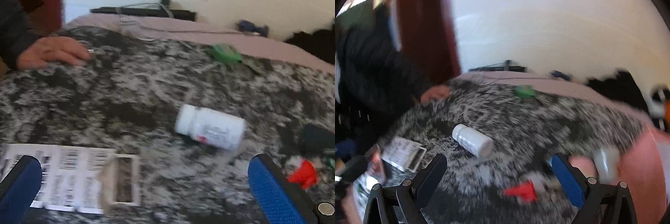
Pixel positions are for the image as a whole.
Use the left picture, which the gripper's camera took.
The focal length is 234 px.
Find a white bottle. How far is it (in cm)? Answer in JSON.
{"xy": [210, 127], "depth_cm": 26.5}
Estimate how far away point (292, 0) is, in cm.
59.7
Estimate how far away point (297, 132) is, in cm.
31.1
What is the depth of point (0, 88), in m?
0.337
